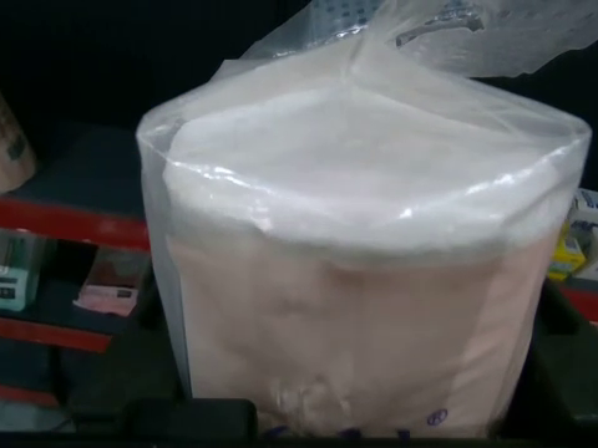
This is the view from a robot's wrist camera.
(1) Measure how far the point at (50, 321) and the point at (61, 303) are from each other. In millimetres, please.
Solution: About 41 millimetres apart.
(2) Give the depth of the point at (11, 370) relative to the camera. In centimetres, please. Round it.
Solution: 120 centimetres, roughly.
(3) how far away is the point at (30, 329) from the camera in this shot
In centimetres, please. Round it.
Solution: Maybe 81 centimetres.
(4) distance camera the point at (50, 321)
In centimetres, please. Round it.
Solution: Somewhere near 80 centimetres.
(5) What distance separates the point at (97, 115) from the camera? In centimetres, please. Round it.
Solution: I'd say 53 centimetres.
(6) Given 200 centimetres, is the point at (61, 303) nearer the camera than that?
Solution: yep
